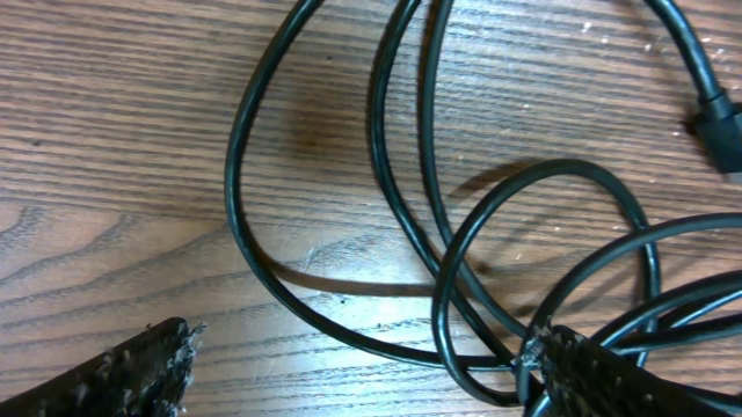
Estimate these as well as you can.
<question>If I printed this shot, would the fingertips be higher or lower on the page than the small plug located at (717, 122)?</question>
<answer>lower</answer>
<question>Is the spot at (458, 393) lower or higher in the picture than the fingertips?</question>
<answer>lower</answer>
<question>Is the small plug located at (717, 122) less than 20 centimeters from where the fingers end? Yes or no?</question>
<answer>yes</answer>
